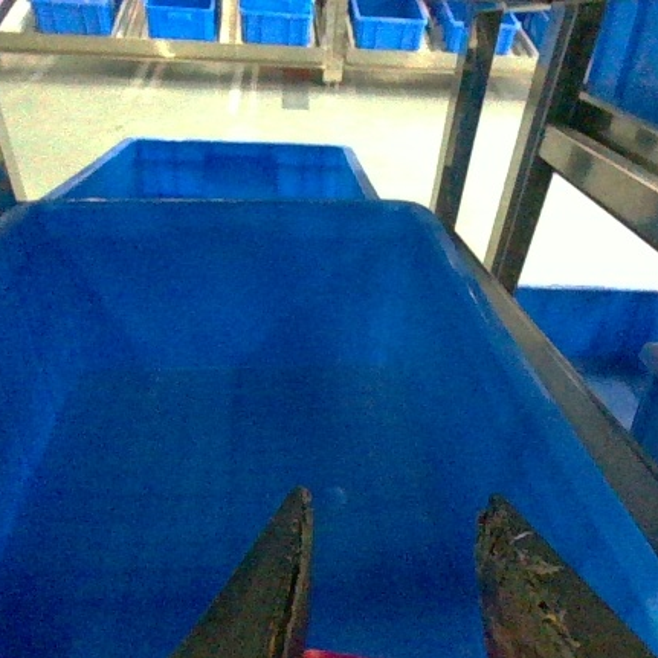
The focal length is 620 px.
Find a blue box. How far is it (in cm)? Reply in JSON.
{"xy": [142, 168], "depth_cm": 88.2}
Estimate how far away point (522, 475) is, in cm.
29.5
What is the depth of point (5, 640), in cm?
34.5
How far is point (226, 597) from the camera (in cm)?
7.5
